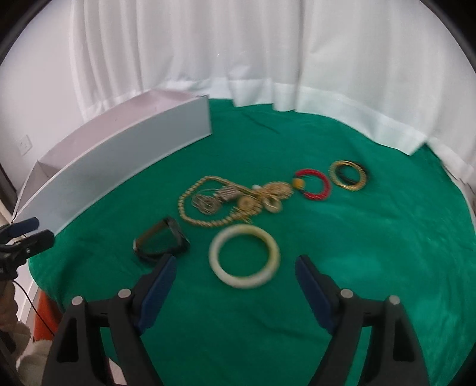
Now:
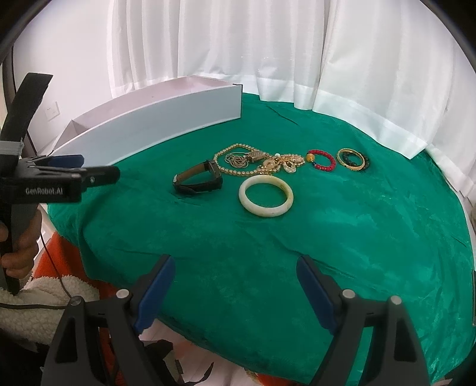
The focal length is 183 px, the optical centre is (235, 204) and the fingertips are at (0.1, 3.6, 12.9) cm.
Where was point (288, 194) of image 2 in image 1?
[272, 251]
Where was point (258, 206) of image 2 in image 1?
[235, 278]
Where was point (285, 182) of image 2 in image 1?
[267, 233]
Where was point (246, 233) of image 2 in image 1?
[221, 318]
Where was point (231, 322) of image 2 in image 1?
out of view
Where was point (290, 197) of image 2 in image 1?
[274, 257]
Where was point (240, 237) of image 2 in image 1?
[215, 322]
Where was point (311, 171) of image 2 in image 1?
[300, 205]
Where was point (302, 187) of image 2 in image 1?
[290, 233]
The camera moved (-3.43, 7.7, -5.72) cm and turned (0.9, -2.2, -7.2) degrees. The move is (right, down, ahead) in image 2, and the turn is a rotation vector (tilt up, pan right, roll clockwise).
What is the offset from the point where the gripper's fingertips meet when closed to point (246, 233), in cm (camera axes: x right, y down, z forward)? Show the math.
Match in image 1: (221, 318)
Lens distortion: too large to triangulate
Estimated depth: about 21.3 cm
Right of the camera = (x - centre x) * depth / focal length = (246 - 235) * 21.3 / 183 = 1.3 cm
Down from the camera = (y - centre y) * depth / focal length = (233 - 204) * 21.3 / 183 = 3.4 cm
Offset = (right, down, depth) - fingertips = (1.3, 3.4, 21.3) - (0.1, 3.6, 12.9) = (1.2, -0.2, 8.4) cm
If I closed now, would that point be between the fingertips? no
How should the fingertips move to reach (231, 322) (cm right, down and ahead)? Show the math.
Match in image 1: out of view, so can't triangulate
Estimated depth: about 14.9 cm
Right of the camera: about -0.4 cm
Down from the camera: about 11.4 cm
Offset = (right, down, depth) - fingertips = (-0.4, 11.4, 14.9) - (0.1, 3.6, 12.9) = (-0.5, 7.8, 2.0) cm
If I closed now, would that point be between the fingertips? no
